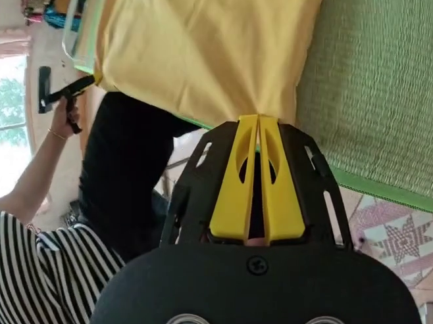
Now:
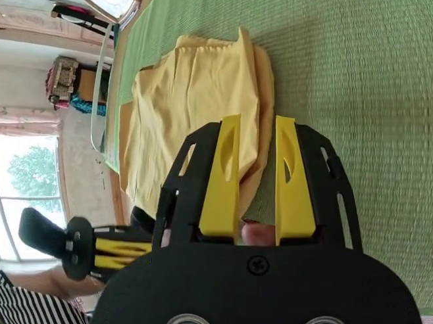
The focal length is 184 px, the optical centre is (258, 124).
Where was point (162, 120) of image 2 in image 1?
out of view
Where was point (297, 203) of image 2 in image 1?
moved
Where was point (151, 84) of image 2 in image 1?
out of view
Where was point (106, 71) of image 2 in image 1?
out of view
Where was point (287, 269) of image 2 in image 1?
on the gripper
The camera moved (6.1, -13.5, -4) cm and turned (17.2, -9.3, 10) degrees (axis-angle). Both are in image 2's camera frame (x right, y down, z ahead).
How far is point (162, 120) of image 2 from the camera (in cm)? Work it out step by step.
In image 1: out of view, so can't triangulate
Estimated depth ≈ 36.0 cm
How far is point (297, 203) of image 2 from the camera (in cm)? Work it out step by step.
In image 1: it moved, so can't triangulate
Estimated depth ≈ 6.8 cm
